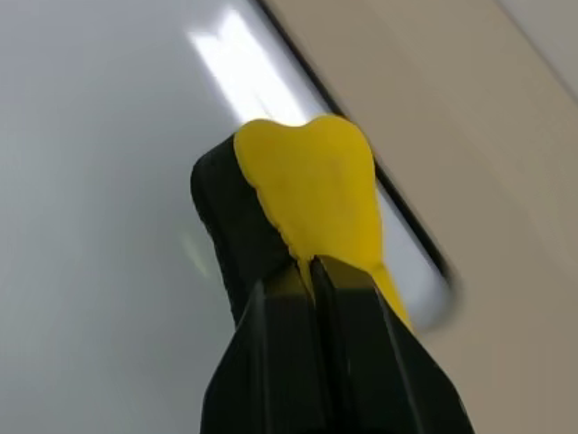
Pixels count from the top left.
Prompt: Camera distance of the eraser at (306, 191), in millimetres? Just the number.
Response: 107

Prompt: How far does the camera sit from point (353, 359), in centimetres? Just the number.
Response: 6.9

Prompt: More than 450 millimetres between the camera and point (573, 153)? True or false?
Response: False.

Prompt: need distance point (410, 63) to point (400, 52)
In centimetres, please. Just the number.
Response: 0.7

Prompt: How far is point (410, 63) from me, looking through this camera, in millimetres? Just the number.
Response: 255

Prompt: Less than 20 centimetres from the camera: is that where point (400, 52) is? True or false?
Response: False.

